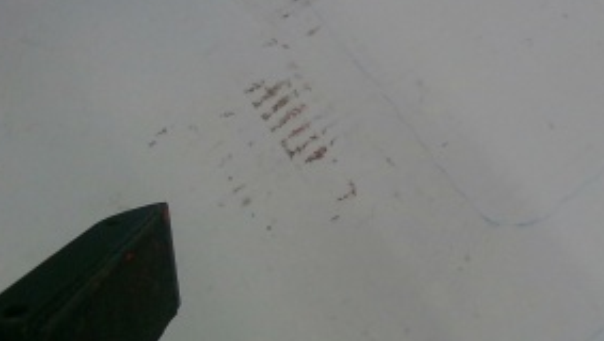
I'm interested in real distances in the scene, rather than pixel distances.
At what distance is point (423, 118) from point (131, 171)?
196mm

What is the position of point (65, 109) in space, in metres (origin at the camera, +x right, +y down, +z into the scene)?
(-0.159, -0.041, 0.334)

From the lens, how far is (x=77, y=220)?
30.6cm

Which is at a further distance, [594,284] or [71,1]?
[71,1]

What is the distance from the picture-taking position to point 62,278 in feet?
0.220

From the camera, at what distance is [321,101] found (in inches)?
12.62

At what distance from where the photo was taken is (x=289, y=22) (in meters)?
0.344

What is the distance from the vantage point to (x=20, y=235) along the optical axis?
306 millimetres

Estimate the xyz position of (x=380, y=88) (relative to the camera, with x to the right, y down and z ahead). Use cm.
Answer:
(5.5, -5.7, 32.0)

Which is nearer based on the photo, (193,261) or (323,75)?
(193,261)

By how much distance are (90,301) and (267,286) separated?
0.222 metres

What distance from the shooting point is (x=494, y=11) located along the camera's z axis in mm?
334

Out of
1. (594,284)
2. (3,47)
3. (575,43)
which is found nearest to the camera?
(594,284)

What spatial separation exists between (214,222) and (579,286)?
230 mm

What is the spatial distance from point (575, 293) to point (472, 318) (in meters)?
0.066

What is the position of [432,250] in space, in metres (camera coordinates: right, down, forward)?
(0.081, 0.050, 0.280)

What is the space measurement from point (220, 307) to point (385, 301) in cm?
9.9

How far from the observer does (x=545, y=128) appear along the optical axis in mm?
300

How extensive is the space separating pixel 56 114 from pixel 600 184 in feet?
1.204

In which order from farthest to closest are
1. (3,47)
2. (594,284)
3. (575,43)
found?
(3,47)
(575,43)
(594,284)

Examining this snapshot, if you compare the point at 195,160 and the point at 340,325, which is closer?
the point at 340,325

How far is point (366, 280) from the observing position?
278 mm

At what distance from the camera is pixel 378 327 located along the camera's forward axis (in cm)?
26.8
